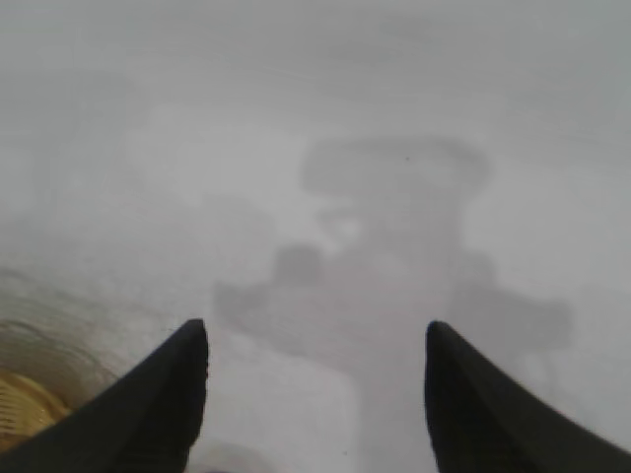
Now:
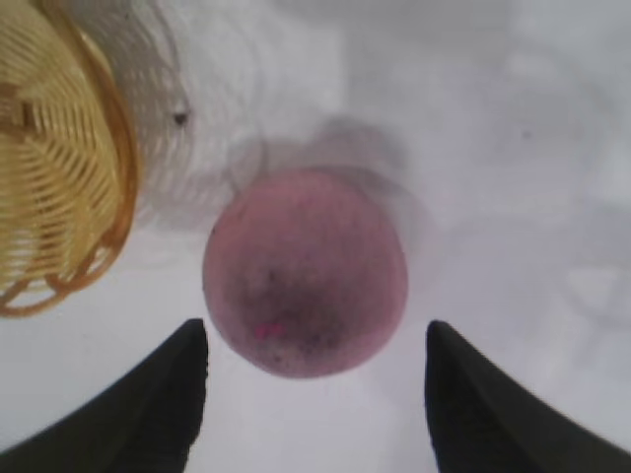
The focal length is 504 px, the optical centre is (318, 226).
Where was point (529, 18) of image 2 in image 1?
[342, 383]
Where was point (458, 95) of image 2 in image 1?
[309, 429]
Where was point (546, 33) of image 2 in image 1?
[353, 391]
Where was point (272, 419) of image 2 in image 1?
out of view
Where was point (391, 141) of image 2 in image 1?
[271, 460]
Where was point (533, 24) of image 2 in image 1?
[345, 386]
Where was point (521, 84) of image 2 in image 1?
[344, 422]
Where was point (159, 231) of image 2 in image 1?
out of view
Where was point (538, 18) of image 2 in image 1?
[347, 383]
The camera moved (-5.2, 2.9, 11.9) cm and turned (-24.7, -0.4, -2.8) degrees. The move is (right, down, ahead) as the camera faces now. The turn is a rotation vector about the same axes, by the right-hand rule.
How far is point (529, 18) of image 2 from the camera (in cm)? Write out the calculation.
Same point in image 1: (342, 383)
Lens distortion: small
Without the rotation = (342, 383) rotated by (24.7, 0.4, 2.8) degrees = (342, 162)
Shift in x = 342 - 529 = -187 px
Pixels from centre = 342 - 318 = 24 px
Depth = (focal length * move right - pixels from centre * move ahead) / shift = (504 * (-5.2) - 24 * 11.9) / (-187) = (-2620.8 - 285.6) / (-187) = -2906.4 / (-187) = 15.5 cm
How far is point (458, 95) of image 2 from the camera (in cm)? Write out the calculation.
Same point in image 1: (309, 429)
Lens distortion: small
Without the rotation = (309, 429) rotated by (24.7, 0.4, 2.8) degrees = (309, 201)
Shift in x = 309 - 458 = -149 px
Pixels from centre = 309 - 318 = -9 px
Depth = (focal length * move right - pixels from centre * move ahead) / shift = (504 * (-5.2) - (-9) * 11.9) / (-149) = (-2620.8 - (-107.1)) / (-149) = -2513.7 / (-149) = 16.9 cm
